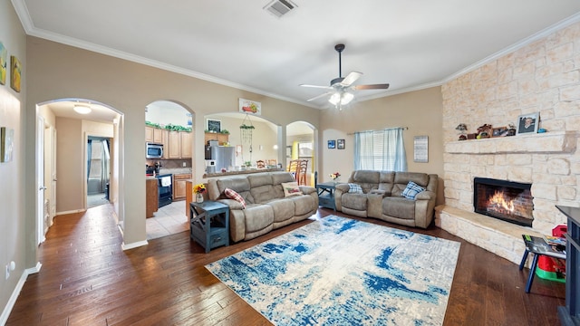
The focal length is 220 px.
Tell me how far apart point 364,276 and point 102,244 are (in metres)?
3.95

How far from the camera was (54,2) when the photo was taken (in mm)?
2133

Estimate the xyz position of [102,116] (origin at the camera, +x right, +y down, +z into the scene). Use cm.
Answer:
(-473, -118, 545)

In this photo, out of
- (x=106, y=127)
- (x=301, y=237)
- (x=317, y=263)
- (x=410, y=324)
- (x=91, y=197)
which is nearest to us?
(x=410, y=324)

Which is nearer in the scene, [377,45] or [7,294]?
[7,294]

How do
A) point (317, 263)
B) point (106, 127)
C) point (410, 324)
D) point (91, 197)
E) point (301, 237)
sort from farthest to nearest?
point (91, 197) > point (106, 127) > point (301, 237) > point (317, 263) > point (410, 324)

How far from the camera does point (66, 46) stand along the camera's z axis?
2783mm

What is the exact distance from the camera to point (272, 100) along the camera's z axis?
17.3ft

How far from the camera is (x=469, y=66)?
3754 mm

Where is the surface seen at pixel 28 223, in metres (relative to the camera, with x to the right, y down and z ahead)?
(-3.06, 0.71, 2.53)

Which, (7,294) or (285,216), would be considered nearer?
(7,294)

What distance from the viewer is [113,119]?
5.77 metres

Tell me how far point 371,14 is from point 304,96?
326 centimetres

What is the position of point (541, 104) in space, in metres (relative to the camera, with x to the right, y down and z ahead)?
(3.34, -0.78, 2.86)

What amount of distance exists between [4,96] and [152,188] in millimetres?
3372

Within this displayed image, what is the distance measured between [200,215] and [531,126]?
15.9 feet

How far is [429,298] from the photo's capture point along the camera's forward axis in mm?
2066

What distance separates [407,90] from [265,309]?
16.9 feet

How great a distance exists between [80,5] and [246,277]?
3.33 meters

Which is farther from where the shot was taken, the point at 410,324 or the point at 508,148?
the point at 508,148

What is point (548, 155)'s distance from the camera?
2771 mm

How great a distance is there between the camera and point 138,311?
1927 millimetres

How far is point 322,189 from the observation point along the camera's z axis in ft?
19.2
